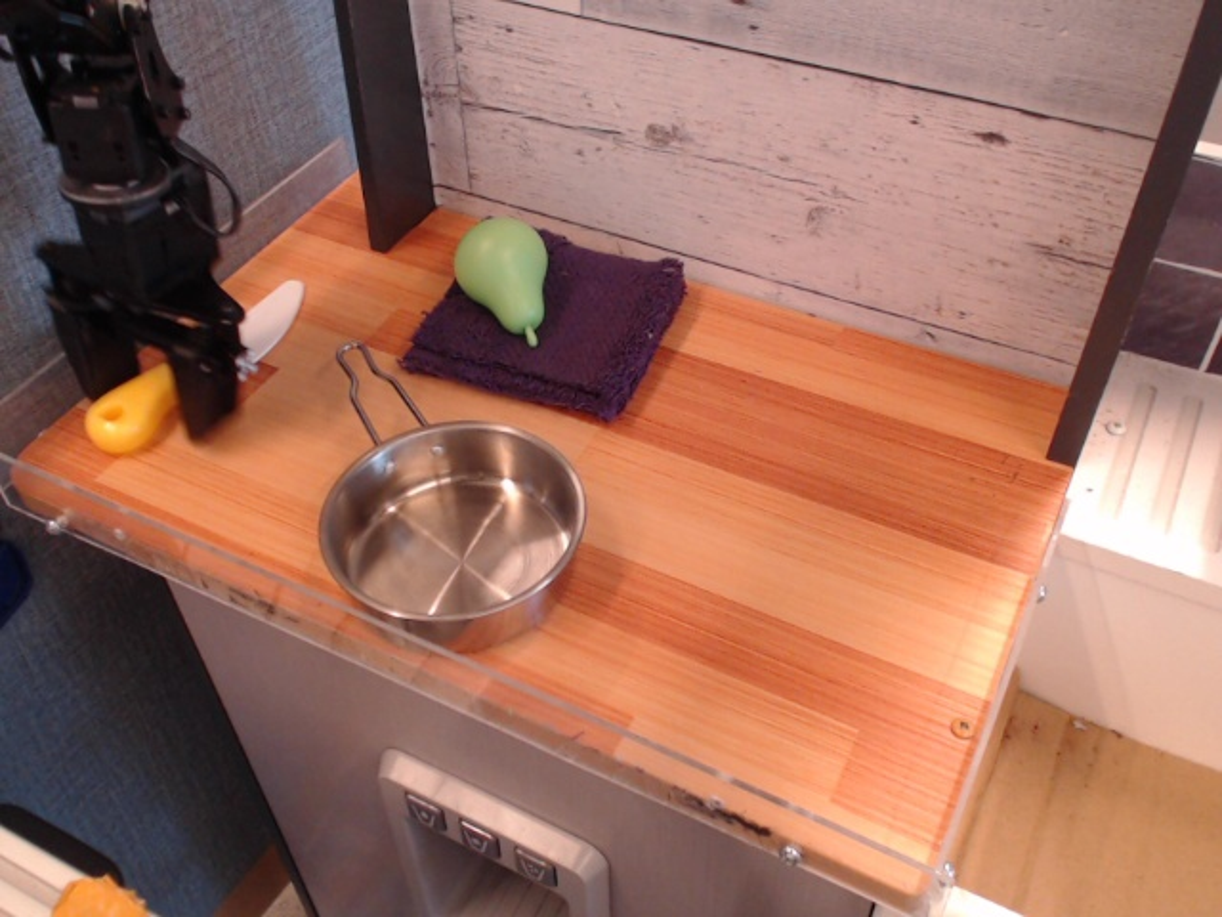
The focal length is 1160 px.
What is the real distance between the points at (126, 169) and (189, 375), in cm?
8.3
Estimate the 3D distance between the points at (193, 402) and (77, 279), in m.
0.074
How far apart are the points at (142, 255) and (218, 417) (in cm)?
8.0
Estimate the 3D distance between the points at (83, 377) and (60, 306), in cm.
3.6
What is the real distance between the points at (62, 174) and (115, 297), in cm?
4.9
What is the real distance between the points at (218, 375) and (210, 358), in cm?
1.0
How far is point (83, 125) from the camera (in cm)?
41.5
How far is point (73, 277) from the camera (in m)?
0.484
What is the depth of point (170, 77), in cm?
43.3
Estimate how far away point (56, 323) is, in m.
0.485
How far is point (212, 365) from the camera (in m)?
0.467
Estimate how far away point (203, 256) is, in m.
0.479
